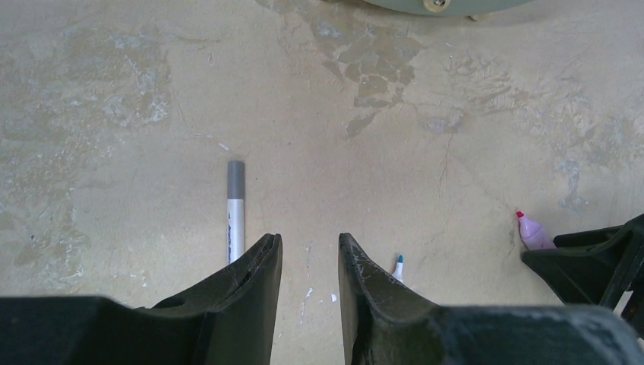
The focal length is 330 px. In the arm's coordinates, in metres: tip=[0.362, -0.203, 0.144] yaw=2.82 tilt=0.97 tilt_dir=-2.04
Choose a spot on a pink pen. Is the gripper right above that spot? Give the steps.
Pink pen: at (534, 233)
Going straight down, the gripper lands at: (284, 230)
Offset right in the image ≈ 0.238 m
Offset up in the image ≈ -0.002 m
Image right, in the arm's axes = (cos(yaw), sin(yaw)) = (cos(2.82), sin(2.82)) = (-0.949, 0.316)
Image up, in the arm's axes = (-sin(yaw), cos(yaw)) = (-0.316, -0.949)
Move = offset right · image right + offset up · image up = 0.238 · (-0.949, 0.316) + (-0.002) · (-0.316, -0.949) = (-0.225, 0.077) m
Goal = tip + move = (0.362, -0.203) + (-0.225, 0.077) = (0.137, -0.126) m
Length of the move = √((-0.225)² + 0.077²) = 0.238 m
Lined up (within 0.02 m)? 0.238 ≥ 0.02, so no
